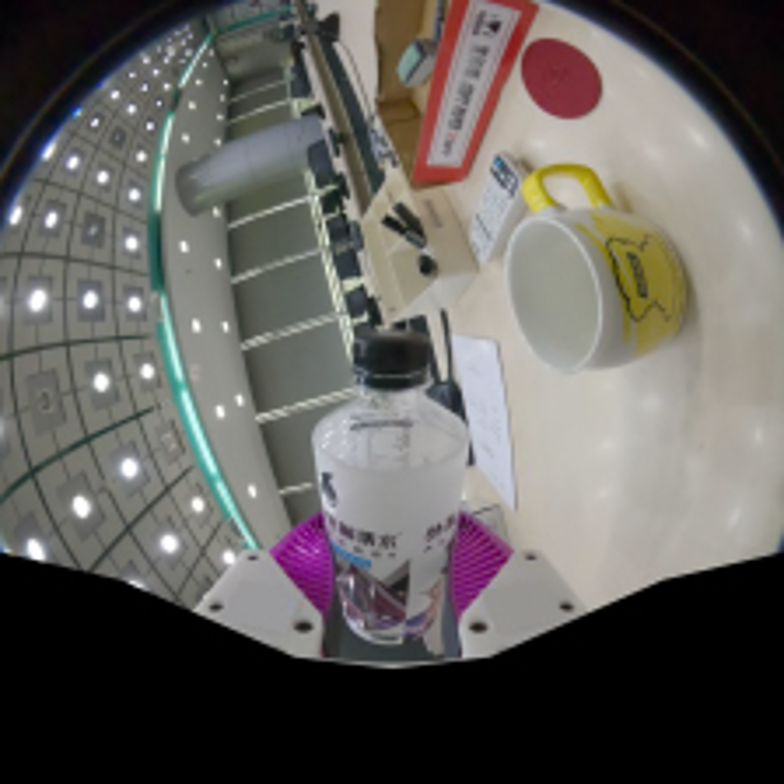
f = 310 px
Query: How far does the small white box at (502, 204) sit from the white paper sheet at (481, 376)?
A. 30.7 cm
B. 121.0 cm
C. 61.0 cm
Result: A. 30.7 cm
